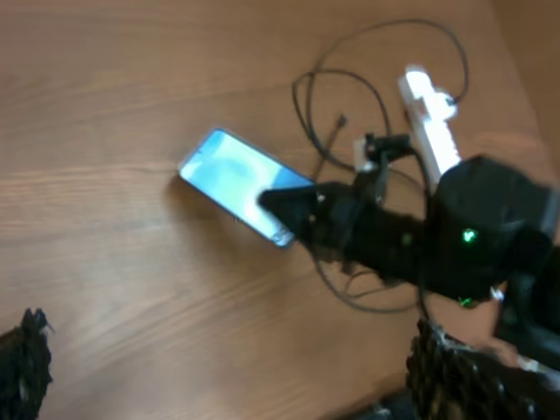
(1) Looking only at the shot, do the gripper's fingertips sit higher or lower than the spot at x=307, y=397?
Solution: higher
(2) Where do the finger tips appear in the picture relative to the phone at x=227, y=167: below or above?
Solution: below
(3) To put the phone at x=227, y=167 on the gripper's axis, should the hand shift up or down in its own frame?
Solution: down
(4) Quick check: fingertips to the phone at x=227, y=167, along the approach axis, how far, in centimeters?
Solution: 33cm
